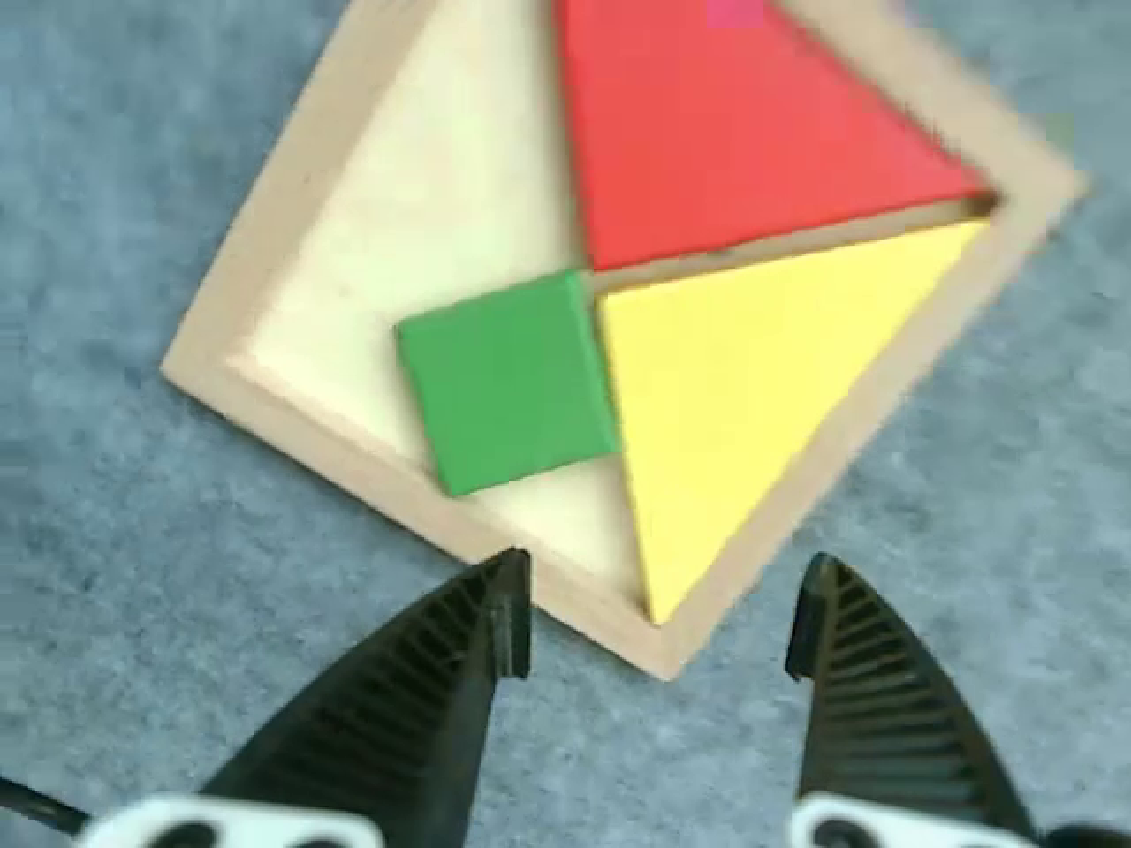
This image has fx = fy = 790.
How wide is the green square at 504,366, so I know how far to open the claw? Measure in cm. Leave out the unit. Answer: 3.5
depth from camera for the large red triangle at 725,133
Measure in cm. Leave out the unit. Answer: 13.3
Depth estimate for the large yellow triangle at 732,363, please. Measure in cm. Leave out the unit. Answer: 14.6
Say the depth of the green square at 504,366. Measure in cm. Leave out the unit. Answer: 14.6
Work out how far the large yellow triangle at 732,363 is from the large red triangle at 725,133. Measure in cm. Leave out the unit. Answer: 4.0
